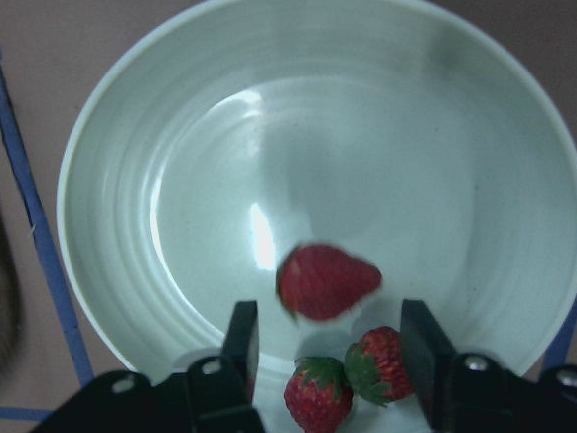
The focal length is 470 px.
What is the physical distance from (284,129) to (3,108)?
116 mm

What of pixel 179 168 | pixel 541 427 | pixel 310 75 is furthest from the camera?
pixel 179 168

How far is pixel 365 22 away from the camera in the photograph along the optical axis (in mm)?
151

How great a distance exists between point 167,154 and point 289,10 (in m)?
0.07

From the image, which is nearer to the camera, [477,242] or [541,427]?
[541,427]

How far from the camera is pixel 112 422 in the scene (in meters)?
0.09

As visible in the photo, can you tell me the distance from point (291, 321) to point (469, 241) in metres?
0.09

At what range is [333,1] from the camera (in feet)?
0.48

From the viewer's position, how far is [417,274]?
0.656 feet

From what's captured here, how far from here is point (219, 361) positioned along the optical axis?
0.375 ft

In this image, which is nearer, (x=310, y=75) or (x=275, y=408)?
(x=310, y=75)

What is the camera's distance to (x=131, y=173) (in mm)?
186

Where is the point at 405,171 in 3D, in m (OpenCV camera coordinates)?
(0.046, -0.018, 0.181)

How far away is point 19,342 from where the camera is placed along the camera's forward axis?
0.25m

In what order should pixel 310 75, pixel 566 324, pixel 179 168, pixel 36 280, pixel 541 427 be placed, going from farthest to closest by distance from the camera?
pixel 36 280, pixel 566 324, pixel 179 168, pixel 310 75, pixel 541 427

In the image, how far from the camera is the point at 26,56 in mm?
182

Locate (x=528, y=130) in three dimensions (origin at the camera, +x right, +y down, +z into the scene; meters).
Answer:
(0.082, -0.029, 0.156)

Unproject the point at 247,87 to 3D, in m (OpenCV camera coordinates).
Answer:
(-0.015, -0.047, 0.171)

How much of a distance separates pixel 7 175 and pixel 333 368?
0.17m

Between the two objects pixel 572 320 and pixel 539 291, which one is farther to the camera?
pixel 572 320

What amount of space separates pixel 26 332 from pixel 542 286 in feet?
0.81

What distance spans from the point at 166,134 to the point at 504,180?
129mm

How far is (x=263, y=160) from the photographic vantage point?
0.18 meters
